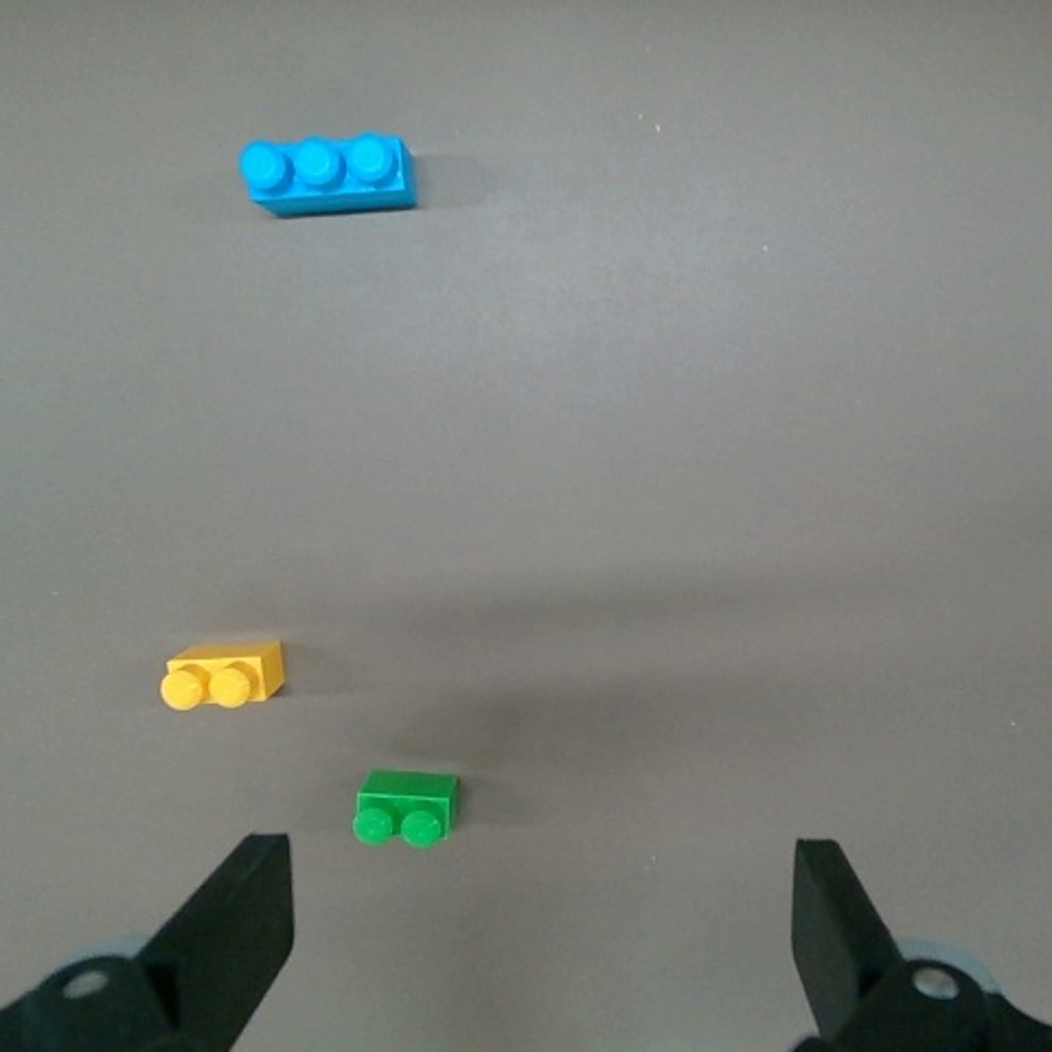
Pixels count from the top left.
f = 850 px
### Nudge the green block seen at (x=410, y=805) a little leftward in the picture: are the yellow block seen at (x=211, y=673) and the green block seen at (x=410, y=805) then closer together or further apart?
closer together

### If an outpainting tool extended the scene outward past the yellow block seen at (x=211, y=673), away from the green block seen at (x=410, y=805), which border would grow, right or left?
left

